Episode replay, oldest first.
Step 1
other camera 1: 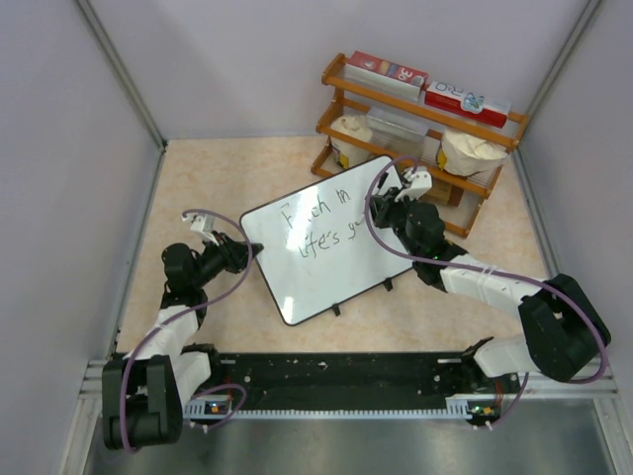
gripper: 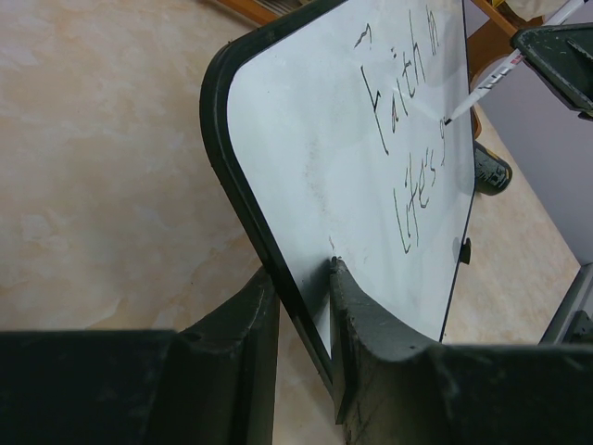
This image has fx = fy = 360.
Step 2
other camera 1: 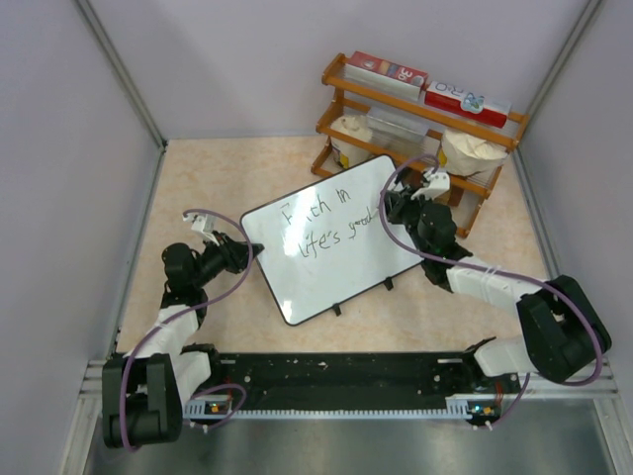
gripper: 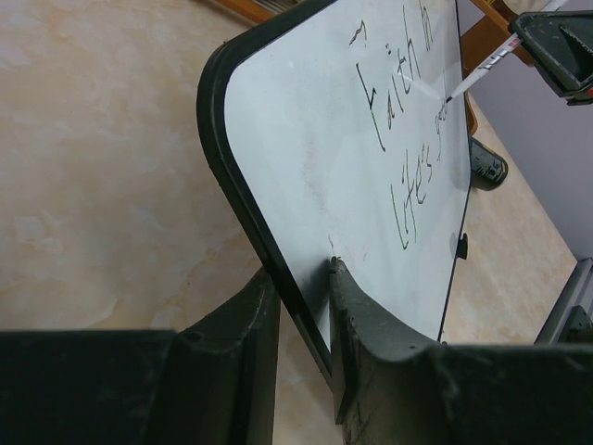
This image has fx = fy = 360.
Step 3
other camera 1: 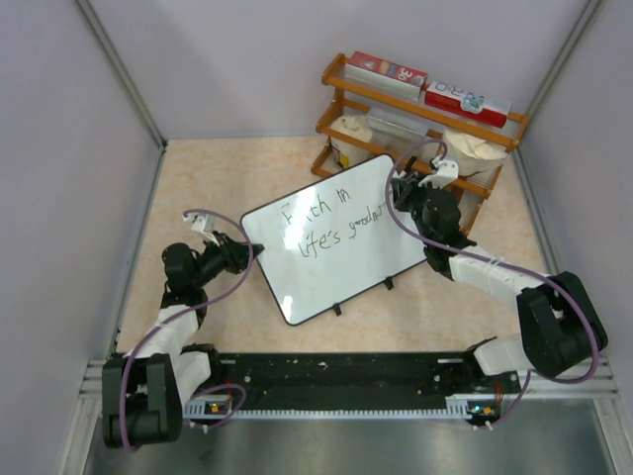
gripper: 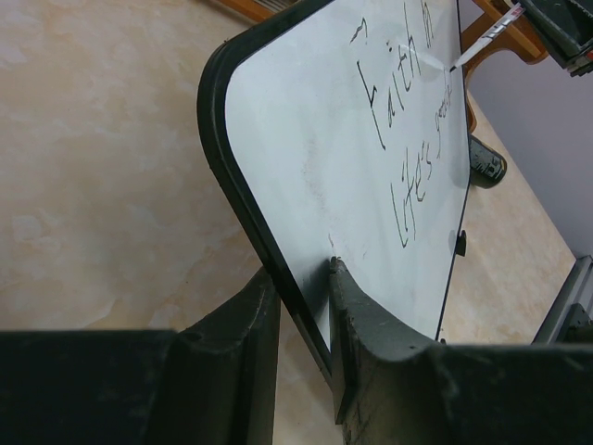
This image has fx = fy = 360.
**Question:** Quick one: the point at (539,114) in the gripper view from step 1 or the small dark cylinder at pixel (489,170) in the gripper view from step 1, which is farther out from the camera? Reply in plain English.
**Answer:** Comparing how far the small dark cylinder at pixel (489,170) in the gripper view from step 1 and the point at (539,114) in the gripper view from step 1 are from the camera, the farther is the point at (539,114) in the gripper view from step 1.

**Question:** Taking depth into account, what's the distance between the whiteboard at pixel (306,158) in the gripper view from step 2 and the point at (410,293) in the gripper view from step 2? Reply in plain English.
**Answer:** The distance of the whiteboard at pixel (306,158) in the gripper view from step 2 from the point at (410,293) in the gripper view from step 2 is about 0.157 meters.

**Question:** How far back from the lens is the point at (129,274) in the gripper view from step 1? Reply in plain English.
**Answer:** The distance from the camera to the point at (129,274) in the gripper view from step 1 is 0.231 meters.

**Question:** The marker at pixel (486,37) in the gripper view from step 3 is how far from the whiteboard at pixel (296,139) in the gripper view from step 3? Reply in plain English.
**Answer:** As the crow flies, the whiteboard at pixel (296,139) in the gripper view from step 3 to the marker at pixel (486,37) in the gripper view from step 3 is 0.316 meters.

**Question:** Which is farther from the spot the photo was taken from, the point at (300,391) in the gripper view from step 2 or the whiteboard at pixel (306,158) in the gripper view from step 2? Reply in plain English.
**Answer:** From the camera's viewpoint, the farther of the point at (300,391) in the gripper view from step 2 and the whiteboard at pixel (306,158) in the gripper view from step 2 is the point at (300,391) in the gripper view from step 2.

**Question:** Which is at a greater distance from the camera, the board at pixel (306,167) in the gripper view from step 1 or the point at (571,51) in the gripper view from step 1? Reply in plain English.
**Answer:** Of the board at pixel (306,167) in the gripper view from step 1 and the point at (571,51) in the gripper view from step 1, the one farther from the camera is the point at (571,51) in the gripper view from step 1.

